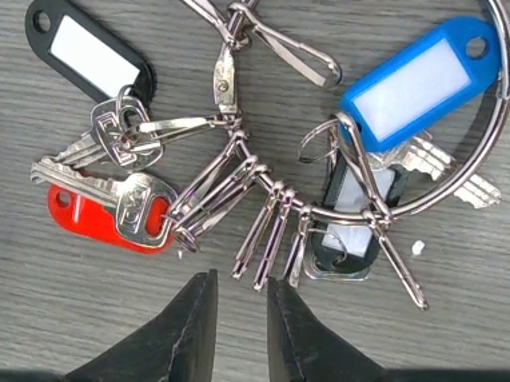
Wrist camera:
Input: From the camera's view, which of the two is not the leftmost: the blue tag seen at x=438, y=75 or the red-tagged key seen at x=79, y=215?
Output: The blue tag.
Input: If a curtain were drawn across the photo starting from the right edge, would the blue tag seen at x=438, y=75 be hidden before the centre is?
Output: Yes.
